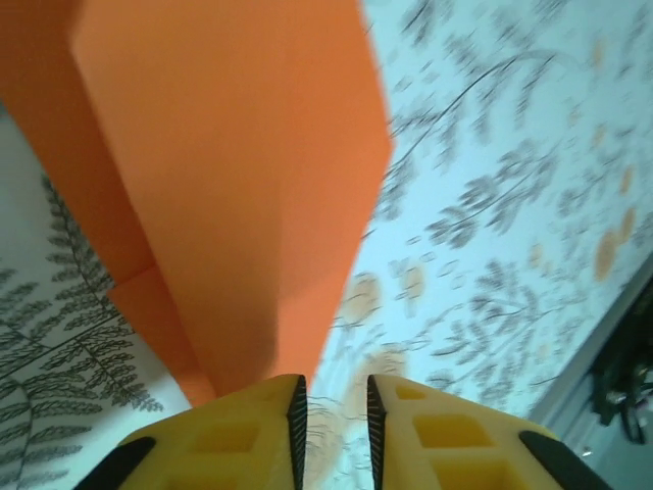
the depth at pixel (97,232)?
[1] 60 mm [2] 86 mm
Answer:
2
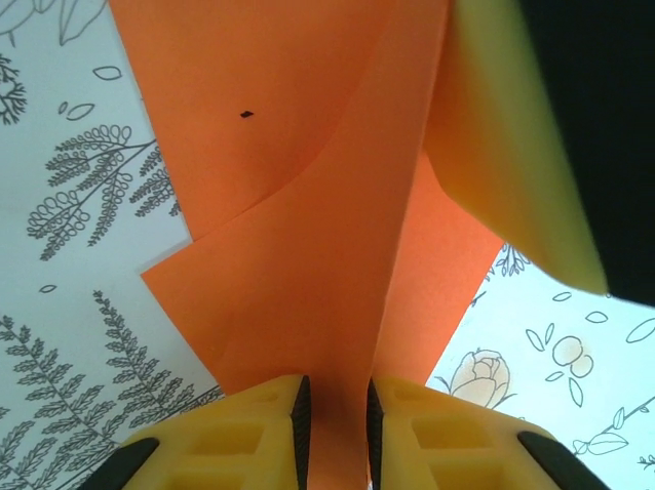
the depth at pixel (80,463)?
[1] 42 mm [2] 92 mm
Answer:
2
